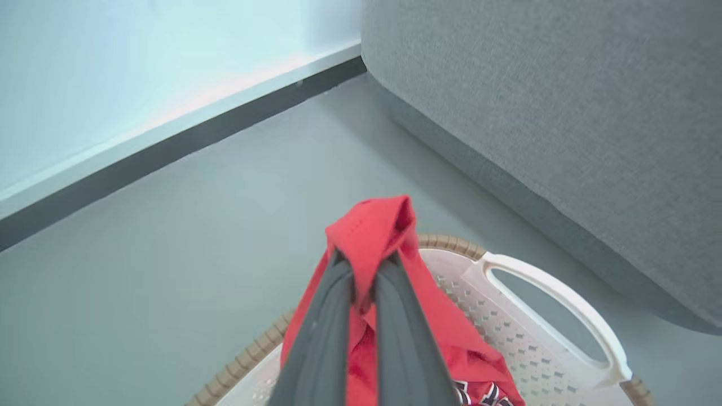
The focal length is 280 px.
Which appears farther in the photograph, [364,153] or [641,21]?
[364,153]

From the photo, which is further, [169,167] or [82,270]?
[169,167]

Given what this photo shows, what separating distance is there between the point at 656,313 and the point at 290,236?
43.0cm

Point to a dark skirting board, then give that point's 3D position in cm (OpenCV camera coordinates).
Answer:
[168,141], at (-27.5, -10.2, 37.3)

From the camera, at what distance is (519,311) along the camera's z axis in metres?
0.214

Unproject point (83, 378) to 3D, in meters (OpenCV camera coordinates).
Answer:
(-0.297, 0.174, 0.264)

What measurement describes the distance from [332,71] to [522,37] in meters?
0.342

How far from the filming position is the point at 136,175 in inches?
14.64

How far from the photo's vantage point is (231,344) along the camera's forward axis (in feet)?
0.984

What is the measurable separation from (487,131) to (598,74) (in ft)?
0.345

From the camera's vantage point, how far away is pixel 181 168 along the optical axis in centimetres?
41.0

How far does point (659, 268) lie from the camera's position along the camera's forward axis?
9.34 inches

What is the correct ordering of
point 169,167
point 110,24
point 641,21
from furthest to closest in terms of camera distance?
1. point 169,167
2. point 110,24
3. point 641,21

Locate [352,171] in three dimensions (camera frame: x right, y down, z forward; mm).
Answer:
(-19, -70, 444)

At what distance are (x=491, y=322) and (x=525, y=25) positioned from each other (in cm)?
25.8

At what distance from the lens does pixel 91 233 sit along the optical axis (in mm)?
344

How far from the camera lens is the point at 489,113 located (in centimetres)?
28.1

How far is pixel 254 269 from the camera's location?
34.7cm

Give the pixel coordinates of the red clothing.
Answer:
(371, 231)

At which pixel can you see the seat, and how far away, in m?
(563, 112), 0.232 m
